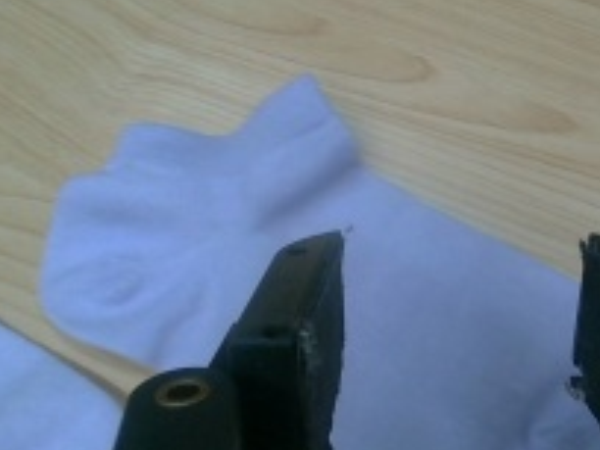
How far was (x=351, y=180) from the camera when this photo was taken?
0.194m

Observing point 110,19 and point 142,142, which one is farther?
point 110,19

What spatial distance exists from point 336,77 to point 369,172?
39 mm

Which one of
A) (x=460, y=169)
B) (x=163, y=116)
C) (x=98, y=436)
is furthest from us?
(x=163, y=116)

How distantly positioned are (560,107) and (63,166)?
0.522ft

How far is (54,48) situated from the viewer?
0.786 ft

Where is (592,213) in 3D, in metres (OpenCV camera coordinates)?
(0.087, -0.004, 0.180)

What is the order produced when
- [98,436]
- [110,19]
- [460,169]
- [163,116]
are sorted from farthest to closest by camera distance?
[110,19] → [163,116] → [460,169] → [98,436]

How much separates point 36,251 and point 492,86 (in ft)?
0.492

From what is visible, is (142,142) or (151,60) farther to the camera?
(151,60)

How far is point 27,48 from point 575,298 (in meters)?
0.201

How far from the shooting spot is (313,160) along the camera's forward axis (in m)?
0.186

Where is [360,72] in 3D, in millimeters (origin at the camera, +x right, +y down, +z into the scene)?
(21, -51, 216)

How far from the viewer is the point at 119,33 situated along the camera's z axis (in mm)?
239

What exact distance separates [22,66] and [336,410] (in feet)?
0.531

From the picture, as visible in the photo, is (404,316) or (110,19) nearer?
(404,316)

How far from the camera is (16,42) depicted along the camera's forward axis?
24.3cm

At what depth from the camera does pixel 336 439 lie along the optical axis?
0.535ft

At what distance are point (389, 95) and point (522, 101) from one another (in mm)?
43

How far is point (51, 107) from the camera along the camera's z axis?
0.227 meters

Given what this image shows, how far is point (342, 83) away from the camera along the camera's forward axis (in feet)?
0.705

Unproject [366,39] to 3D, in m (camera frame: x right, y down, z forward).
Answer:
(0.023, -0.064, 0.222)

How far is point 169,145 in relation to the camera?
0.205m
